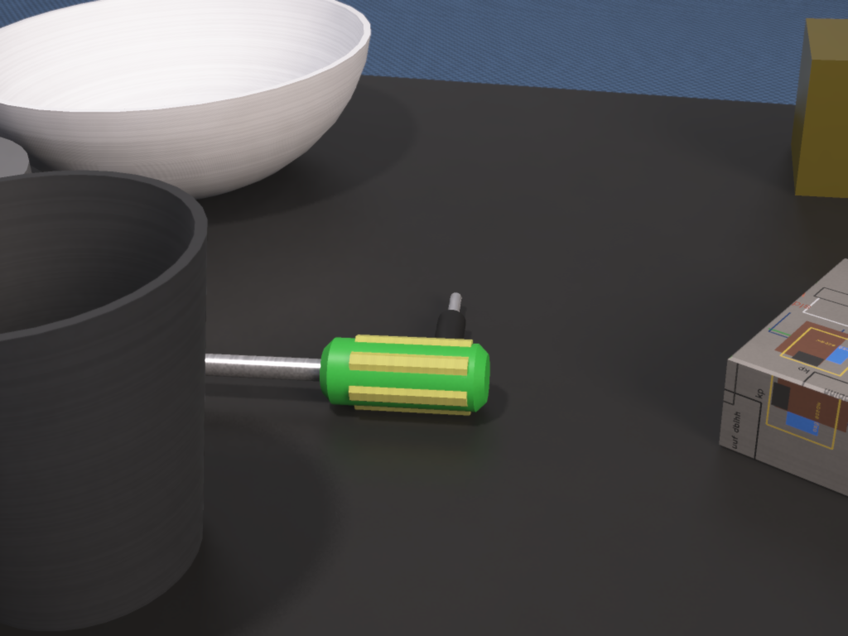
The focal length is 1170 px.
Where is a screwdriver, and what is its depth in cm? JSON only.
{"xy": [380, 373], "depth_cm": 35.7}
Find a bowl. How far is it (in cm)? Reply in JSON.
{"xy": [178, 70], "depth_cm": 60.1}
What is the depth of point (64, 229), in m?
0.316
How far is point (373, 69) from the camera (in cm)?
266.8
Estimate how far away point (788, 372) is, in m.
0.322
